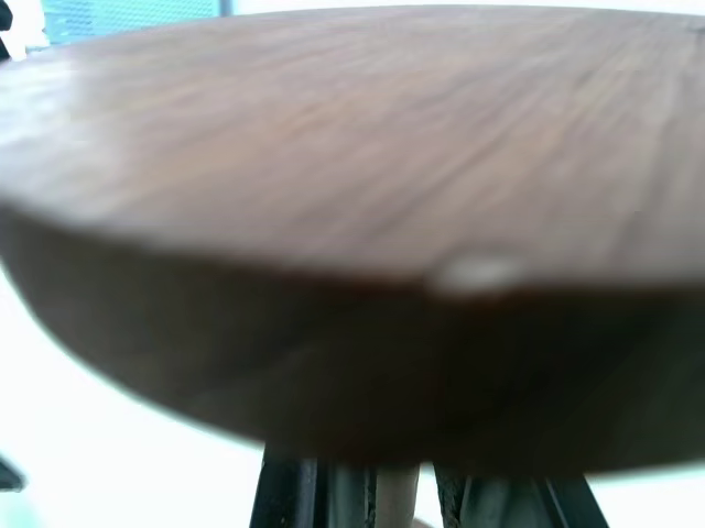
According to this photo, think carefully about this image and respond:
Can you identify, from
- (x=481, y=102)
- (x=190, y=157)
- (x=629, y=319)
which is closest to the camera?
(x=629, y=319)

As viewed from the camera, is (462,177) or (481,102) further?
(481,102)

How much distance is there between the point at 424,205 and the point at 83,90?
2.95 inches

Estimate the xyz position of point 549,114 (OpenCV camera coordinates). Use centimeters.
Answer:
(3.8, -2.8, 8.3)

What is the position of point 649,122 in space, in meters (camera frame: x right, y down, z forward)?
(0.050, -0.023, 0.072)

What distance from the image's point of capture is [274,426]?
5.7 cm

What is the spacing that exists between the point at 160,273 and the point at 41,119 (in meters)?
0.051

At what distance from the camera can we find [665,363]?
4.6cm

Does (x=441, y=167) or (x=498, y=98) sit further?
(x=498, y=98)

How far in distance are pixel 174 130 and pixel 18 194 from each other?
0.084ft

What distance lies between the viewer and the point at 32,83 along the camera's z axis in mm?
90

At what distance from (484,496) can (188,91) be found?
0.297 feet

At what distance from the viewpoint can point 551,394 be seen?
4.8cm

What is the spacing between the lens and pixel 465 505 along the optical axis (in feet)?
0.242

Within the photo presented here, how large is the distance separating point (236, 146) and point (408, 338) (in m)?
0.040

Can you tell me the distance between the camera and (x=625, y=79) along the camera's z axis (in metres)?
0.091

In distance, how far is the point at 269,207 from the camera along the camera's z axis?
53 mm

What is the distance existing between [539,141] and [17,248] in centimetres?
7.7

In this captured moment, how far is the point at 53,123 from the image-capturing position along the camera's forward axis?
72mm

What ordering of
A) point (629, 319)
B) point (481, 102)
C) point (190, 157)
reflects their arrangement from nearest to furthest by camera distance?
1. point (629, 319)
2. point (190, 157)
3. point (481, 102)

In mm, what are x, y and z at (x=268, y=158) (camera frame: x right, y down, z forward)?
(-12, -15, 63)

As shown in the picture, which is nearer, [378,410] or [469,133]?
[378,410]

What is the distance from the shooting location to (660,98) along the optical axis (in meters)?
0.080
